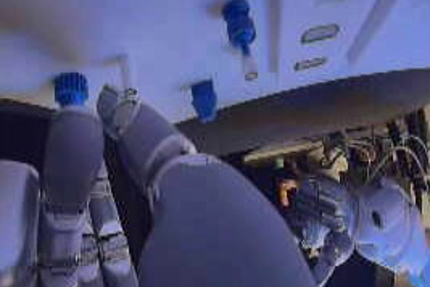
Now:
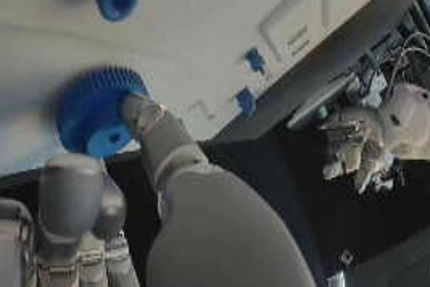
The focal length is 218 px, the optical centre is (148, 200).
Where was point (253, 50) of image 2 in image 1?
[242, 5]
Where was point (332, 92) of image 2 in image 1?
[293, 149]
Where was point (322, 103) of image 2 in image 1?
[281, 155]
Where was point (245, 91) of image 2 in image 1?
[206, 84]
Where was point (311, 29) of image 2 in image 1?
[337, 45]
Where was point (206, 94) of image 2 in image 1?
[136, 50]
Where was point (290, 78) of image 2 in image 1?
[271, 106]
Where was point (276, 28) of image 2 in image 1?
out of view
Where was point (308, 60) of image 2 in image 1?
[302, 96]
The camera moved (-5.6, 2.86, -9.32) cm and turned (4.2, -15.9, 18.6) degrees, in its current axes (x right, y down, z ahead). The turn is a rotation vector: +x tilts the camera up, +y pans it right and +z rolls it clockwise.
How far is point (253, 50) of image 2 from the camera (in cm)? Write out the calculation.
Match in image 1: (242, 5)
Lens distortion: too large to triangulate
Estimated depth ≈ 16.7 cm
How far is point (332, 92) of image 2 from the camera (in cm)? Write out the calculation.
Match in image 1: (293, 149)
Lens distortion: too large to triangulate
Estimated depth ≈ 115.7 cm
